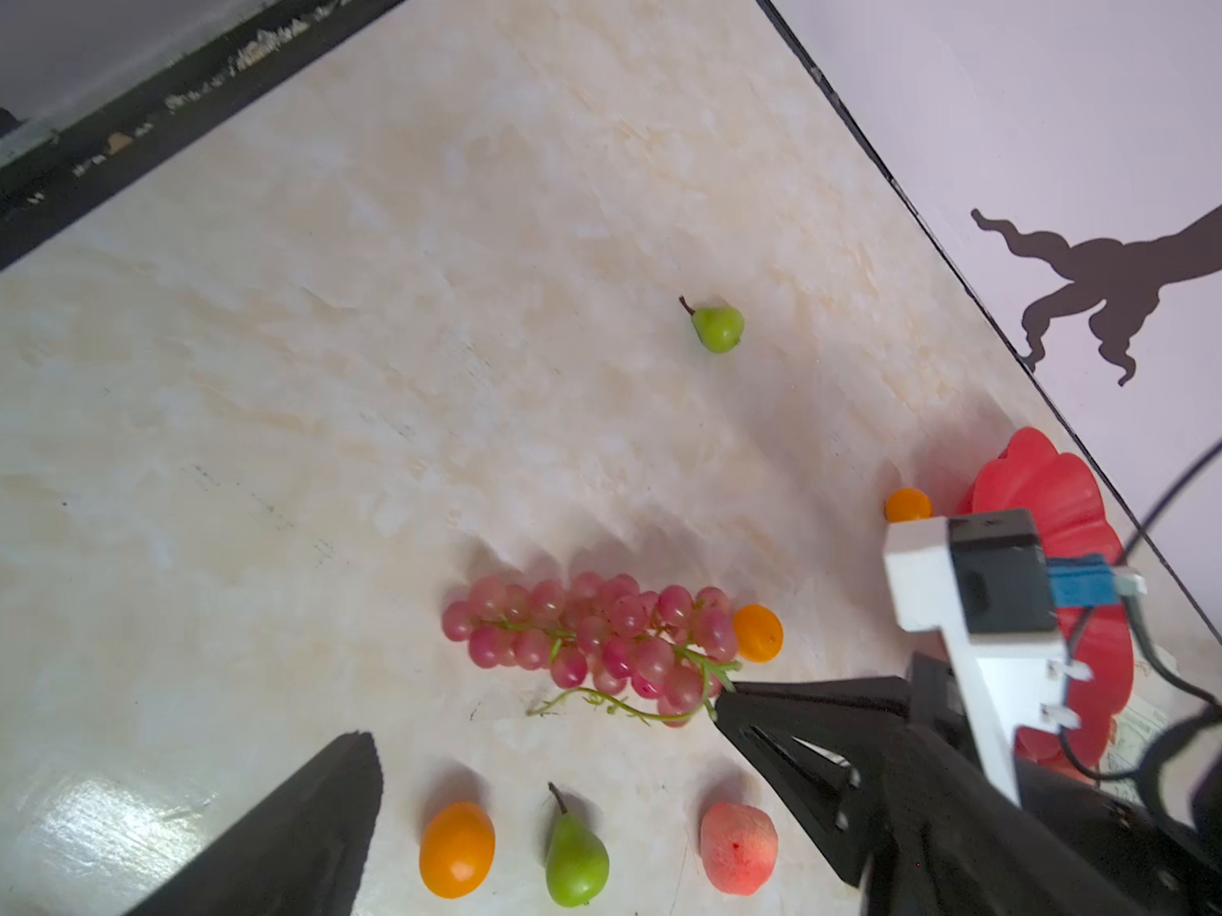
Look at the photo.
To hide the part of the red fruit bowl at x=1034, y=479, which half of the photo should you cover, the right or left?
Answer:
right
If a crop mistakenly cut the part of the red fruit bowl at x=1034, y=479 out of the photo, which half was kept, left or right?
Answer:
left
